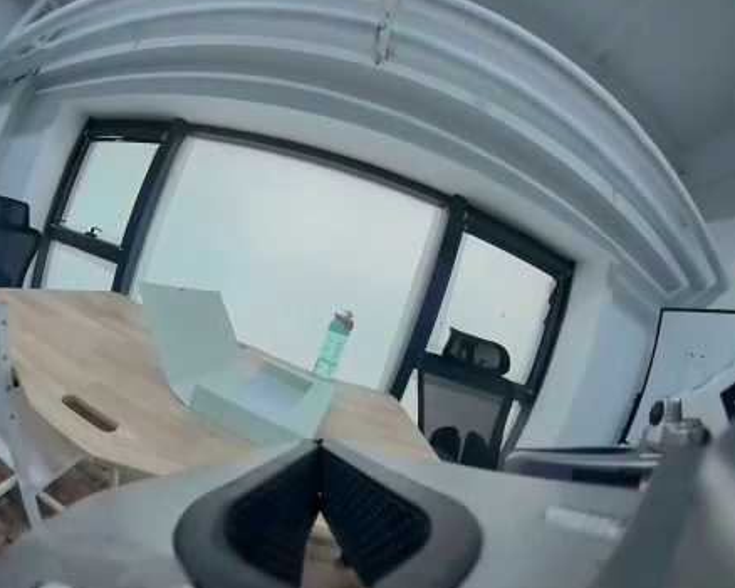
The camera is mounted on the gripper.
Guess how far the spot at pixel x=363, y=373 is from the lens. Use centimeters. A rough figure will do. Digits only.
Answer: 132
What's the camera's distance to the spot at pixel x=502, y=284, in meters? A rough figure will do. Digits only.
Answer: 1.45
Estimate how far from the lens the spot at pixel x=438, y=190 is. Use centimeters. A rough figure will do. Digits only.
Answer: 137
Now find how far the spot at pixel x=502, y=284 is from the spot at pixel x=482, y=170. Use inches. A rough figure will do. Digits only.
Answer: 26
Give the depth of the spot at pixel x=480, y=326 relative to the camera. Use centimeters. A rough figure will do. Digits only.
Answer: 143
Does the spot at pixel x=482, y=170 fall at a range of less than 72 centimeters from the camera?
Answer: No.
